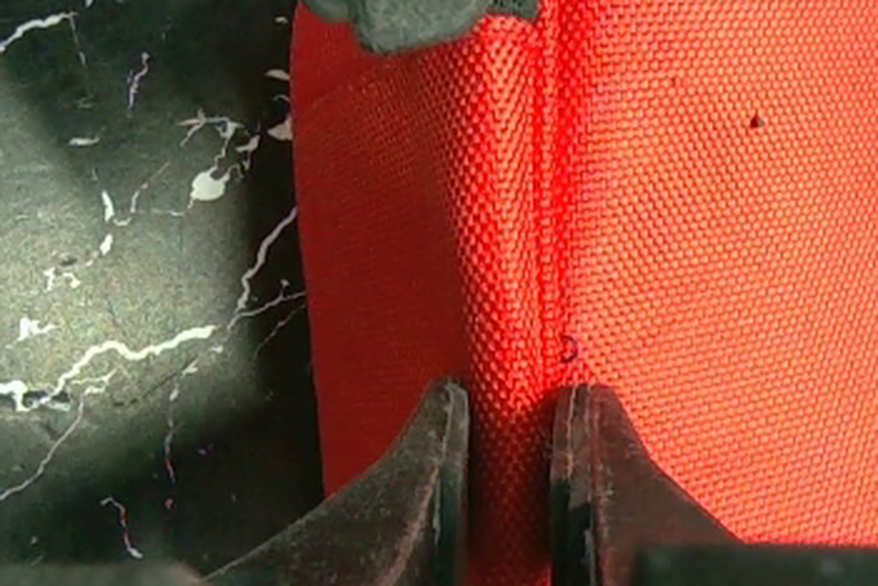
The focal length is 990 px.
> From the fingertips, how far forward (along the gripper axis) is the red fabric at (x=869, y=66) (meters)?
0.059 meters
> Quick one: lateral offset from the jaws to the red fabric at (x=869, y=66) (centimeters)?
6.1 centimeters right
